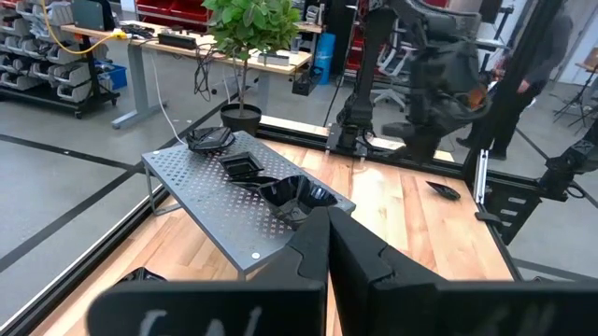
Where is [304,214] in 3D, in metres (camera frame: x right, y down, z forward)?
(0.004, 0.064, 0.449)

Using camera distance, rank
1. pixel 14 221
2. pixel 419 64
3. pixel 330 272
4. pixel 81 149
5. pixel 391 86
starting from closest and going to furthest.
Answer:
pixel 330 272
pixel 419 64
pixel 14 221
pixel 81 149
pixel 391 86

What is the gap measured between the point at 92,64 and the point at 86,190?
4.549 ft

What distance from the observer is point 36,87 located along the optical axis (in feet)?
8.944

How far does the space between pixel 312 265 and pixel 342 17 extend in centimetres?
461.1

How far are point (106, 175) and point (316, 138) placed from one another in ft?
5.867

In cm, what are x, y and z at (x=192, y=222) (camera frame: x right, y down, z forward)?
(-21.4, 10.2, 59.5)

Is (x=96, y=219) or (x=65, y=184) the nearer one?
(x=96, y=219)

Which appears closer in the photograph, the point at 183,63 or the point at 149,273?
the point at 149,273

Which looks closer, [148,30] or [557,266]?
[557,266]

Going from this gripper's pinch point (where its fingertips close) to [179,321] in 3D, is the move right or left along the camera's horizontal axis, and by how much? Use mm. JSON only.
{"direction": "left", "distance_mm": 24}

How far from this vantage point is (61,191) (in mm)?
1882

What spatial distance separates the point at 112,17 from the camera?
2284 millimetres

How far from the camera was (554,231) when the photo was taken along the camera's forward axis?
7.179 feet

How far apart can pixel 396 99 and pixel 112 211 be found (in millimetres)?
3499

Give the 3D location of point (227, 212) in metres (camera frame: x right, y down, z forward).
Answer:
(-0.106, 0.059, 0.432)

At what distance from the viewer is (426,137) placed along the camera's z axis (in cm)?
56.9

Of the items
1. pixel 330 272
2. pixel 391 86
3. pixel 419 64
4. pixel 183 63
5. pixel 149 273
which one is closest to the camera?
pixel 330 272

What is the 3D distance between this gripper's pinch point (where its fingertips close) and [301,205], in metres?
0.349

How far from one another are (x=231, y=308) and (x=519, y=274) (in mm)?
727

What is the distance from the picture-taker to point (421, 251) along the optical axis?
61.3 centimetres

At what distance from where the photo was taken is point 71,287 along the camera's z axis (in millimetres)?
443

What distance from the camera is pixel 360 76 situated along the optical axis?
809 millimetres

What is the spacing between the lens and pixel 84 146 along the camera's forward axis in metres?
2.348

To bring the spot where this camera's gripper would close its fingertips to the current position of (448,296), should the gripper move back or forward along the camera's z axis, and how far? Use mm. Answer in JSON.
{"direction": "back", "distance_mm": 74}

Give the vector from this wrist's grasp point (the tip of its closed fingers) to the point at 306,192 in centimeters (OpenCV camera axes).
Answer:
(-0.2, 1.4, 35.3)

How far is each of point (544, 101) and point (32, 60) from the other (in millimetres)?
6829
